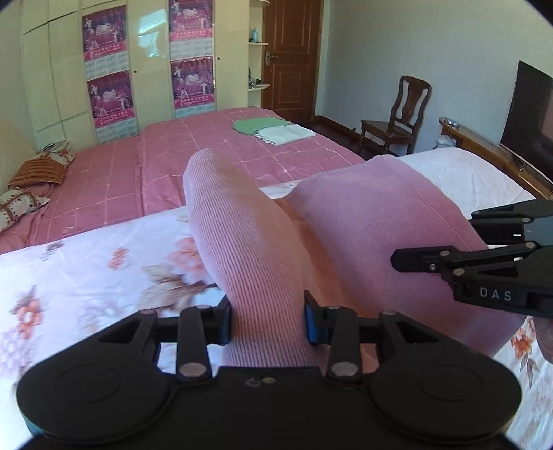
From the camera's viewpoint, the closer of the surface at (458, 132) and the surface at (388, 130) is the surface at (458, 132).
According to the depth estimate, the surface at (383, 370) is 0.06 m from the camera.
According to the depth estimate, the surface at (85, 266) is 0.29 m from the camera.
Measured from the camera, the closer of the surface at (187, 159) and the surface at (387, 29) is the surface at (187, 159).
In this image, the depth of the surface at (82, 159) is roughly 1.28 m.
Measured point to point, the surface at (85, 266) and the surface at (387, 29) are 2.92 m apart.
